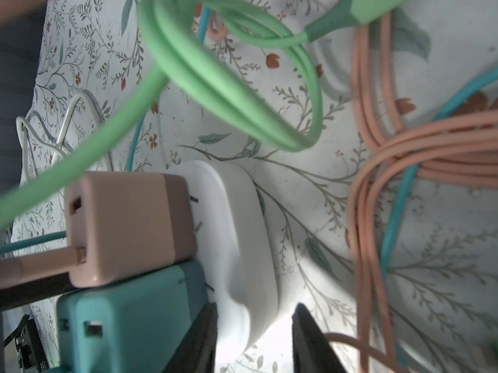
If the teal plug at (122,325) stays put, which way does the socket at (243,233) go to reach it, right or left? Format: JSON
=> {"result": "left"}
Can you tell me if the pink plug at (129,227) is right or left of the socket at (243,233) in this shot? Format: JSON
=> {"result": "left"}
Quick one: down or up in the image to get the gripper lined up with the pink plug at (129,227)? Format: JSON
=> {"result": "up"}
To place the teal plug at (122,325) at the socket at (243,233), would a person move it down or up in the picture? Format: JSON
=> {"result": "up"}
